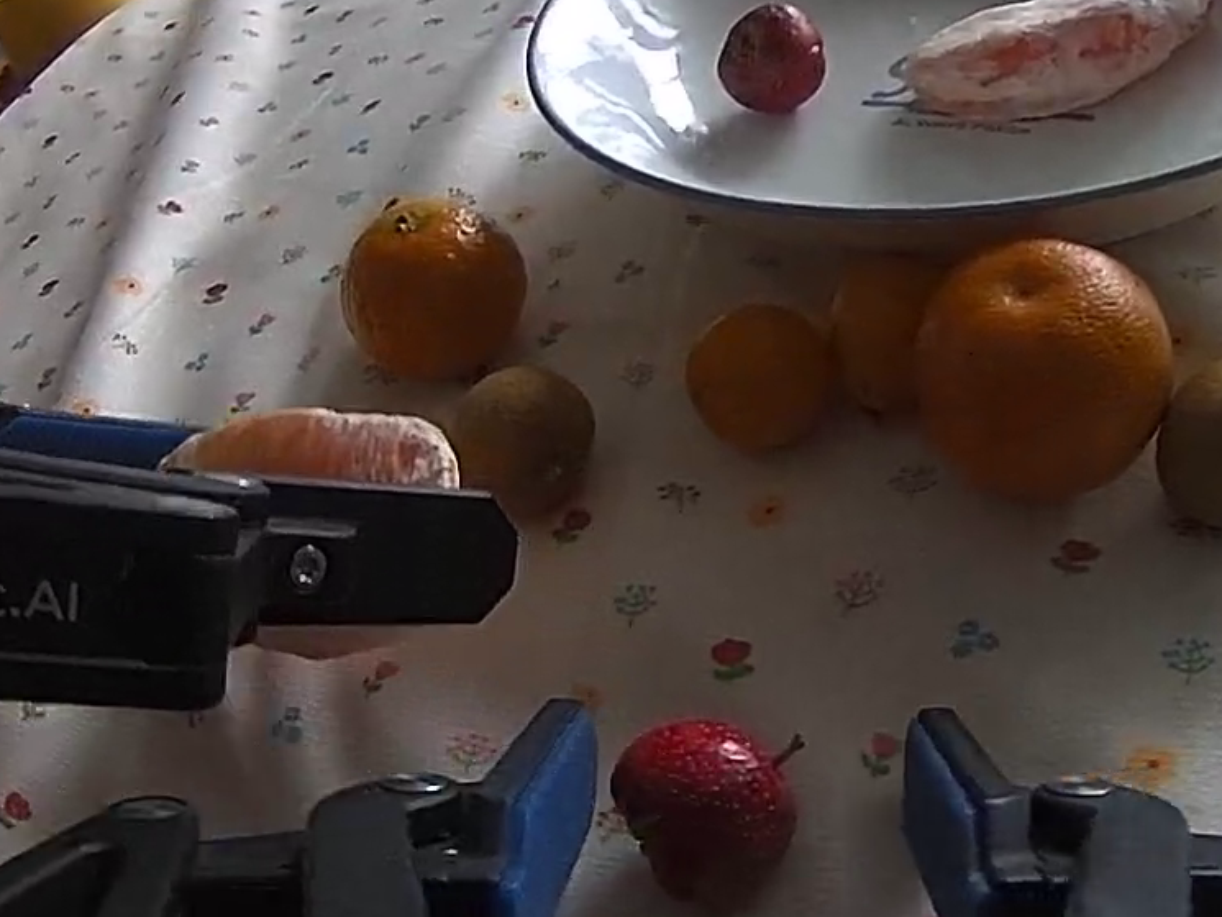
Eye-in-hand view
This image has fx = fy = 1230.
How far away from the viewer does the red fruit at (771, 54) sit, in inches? About 11in.
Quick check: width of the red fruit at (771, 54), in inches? 1in, roughly.
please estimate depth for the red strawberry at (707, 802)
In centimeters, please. Its depth is about 14cm.
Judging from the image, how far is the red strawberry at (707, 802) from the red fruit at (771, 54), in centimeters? Just about 19cm.
